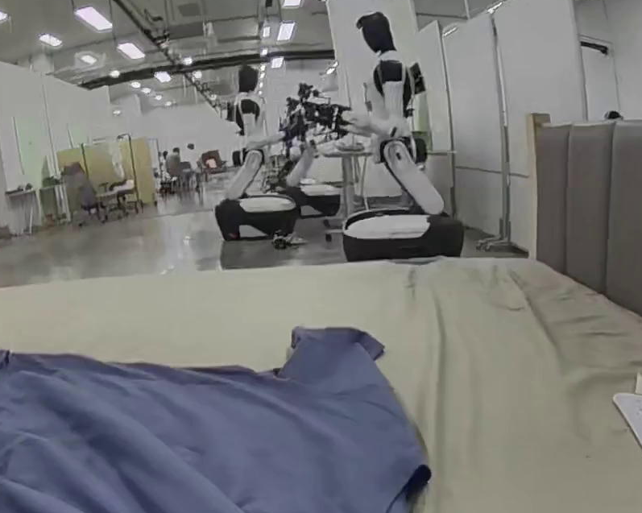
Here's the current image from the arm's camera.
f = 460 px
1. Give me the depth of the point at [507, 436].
Roughly 431mm.
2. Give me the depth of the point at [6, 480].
Roughly 288mm.
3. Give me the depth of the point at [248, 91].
Roughly 4028mm.
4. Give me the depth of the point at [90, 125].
Roughly 7482mm.
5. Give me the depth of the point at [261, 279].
Roughly 1059mm.
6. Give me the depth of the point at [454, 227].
Roughly 2693mm.
